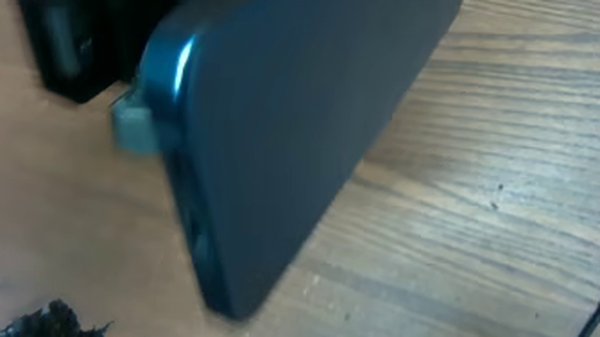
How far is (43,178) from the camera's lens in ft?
1.585

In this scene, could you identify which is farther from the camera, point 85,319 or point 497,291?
point 85,319

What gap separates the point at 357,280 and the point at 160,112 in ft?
1.028

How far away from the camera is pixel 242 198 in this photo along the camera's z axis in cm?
10.8

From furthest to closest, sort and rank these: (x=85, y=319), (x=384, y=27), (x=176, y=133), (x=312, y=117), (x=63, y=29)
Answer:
1. (x=85, y=319)
2. (x=63, y=29)
3. (x=384, y=27)
4. (x=312, y=117)
5. (x=176, y=133)

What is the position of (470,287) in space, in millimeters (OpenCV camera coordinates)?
(107, 74, 359)

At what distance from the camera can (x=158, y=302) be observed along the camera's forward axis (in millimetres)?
432

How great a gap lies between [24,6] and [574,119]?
30.9 cm

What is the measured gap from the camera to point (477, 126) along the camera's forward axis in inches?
14.59

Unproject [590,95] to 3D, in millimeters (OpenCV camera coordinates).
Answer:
(184, -45, 349)

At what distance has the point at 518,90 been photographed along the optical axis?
0.365 metres

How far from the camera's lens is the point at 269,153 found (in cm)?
11.1

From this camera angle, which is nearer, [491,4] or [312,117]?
[312,117]

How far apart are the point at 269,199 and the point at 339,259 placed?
0.920ft

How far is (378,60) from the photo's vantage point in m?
0.147

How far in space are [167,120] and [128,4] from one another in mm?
114

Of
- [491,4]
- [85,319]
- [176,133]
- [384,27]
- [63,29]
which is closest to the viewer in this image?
[176,133]

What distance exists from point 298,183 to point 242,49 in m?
0.043

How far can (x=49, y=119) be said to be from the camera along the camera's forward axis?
0.490 m

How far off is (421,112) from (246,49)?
0.306 metres

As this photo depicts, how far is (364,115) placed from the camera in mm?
152

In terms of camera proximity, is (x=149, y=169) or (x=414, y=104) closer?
(x=414, y=104)

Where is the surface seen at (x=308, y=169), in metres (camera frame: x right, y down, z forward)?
(0.002, 0.000, 0.131)
